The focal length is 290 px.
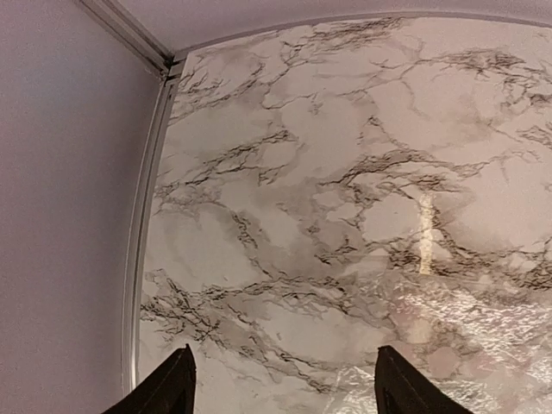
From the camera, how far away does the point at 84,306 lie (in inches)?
11.34

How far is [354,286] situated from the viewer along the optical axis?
0.235 m

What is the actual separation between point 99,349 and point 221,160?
0.286 metres

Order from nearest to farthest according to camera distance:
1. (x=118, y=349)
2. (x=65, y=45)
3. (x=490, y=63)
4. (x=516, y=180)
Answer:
(x=516, y=180) → (x=490, y=63) → (x=65, y=45) → (x=118, y=349)

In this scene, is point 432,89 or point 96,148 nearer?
point 432,89

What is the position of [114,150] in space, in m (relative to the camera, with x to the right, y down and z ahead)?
(-0.224, -0.084, 0.341)

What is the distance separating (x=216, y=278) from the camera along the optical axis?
27.7cm

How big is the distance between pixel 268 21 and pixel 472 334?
0.424 m

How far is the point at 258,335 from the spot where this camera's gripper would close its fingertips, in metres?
0.170

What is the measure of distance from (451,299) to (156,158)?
0.364m

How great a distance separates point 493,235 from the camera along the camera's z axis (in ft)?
0.670

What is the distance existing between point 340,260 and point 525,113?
0.798 ft

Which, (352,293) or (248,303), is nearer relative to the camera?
(352,293)

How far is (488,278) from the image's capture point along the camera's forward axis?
19.9 centimetres

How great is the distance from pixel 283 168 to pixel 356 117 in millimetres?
88

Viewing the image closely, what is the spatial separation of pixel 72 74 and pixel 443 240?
1.462 feet

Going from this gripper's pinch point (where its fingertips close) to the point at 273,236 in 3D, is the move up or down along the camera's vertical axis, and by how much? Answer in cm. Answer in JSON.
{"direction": "up", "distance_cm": 3.1}

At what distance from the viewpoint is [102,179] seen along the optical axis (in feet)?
1.064

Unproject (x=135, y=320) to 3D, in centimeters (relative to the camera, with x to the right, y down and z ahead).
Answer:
(-17.5, 12.9, 30.5)

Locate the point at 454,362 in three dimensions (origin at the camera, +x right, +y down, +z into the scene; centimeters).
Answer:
(14.5, 12.5, 19.2)

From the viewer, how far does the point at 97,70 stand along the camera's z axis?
0.305 metres

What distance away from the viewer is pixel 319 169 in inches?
10.51

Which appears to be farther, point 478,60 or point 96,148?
point 96,148

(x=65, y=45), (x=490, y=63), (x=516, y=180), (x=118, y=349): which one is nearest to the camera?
(x=516, y=180)

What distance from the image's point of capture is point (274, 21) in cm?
33.3

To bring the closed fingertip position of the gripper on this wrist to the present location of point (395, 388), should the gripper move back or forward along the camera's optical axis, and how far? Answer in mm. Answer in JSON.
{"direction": "back", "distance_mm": 22}

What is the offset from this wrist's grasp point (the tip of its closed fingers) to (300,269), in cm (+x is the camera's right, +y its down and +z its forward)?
(1.6, -0.3, 16.0)
